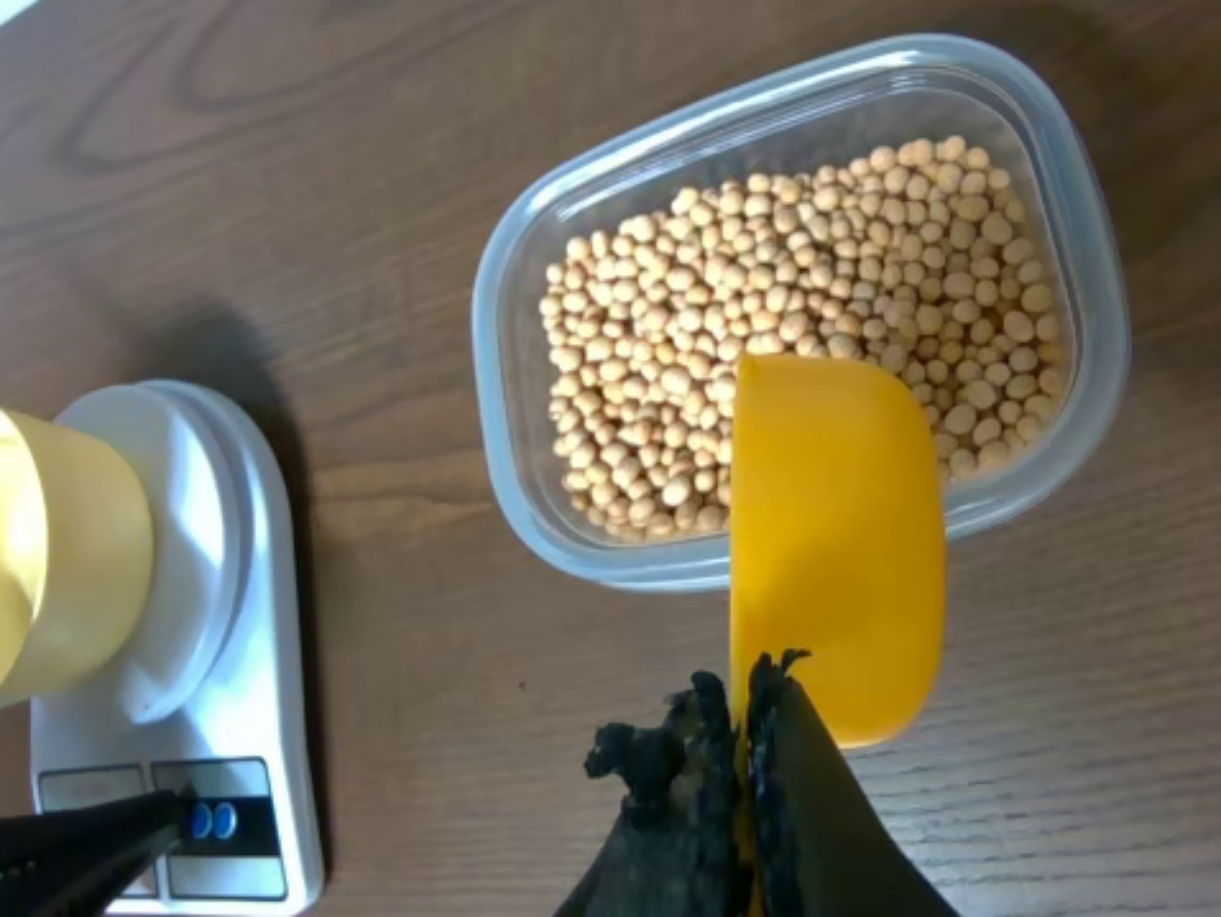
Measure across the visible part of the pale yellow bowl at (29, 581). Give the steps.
Physical size ≈ 9.9 cm
Endpoints: (29, 417), (29, 696)
Size in pixels = 696 - 417 = 279 px
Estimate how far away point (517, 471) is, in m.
0.22
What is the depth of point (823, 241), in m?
0.22
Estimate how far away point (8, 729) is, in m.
0.41
